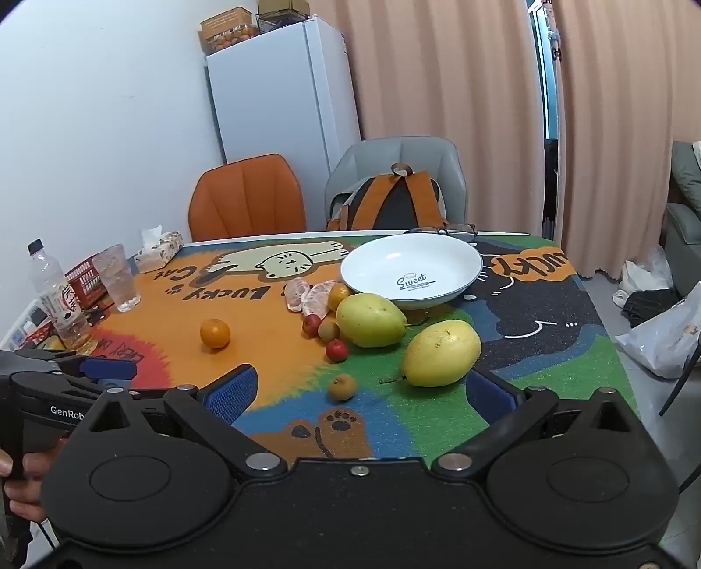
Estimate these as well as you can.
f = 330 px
Which one's nearer, the spot at column 263, row 419 or the spot at column 603, row 229? Reply in plain English.
Answer: Depth-wise, of the spot at column 263, row 419 and the spot at column 603, row 229, the nearer is the spot at column 263, row 419.
Could you estimate how far the spot at column 359, row 523 is from the camera? (Unit: m) Reply in plain English.
Answer: The distance between the lens and the spot at column 359, row 523 is 0.041 meters.
camera to the spot at column 142, row 178 distance pls
(Unit: m) Reply in plain English.
Answer: The spot at column 142, row 178 appears at a camera distance of 0.913 meters.
